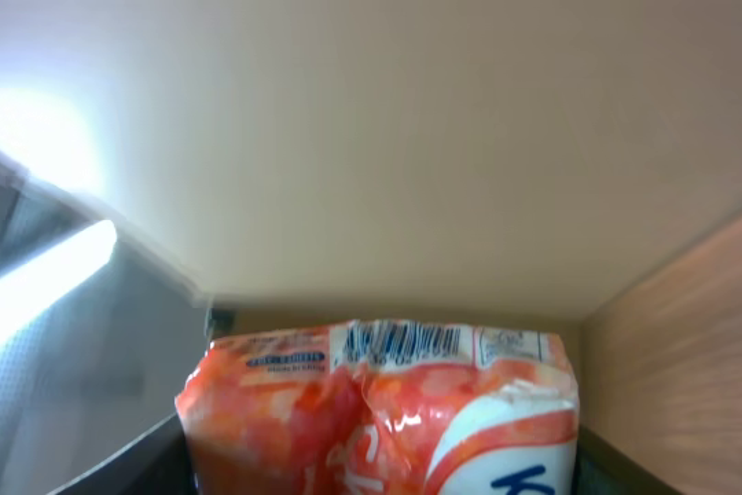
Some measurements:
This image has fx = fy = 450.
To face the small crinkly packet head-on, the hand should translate 0.1 inches right and 0.6 inches up.
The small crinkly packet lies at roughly 2.9 inches from the camera.
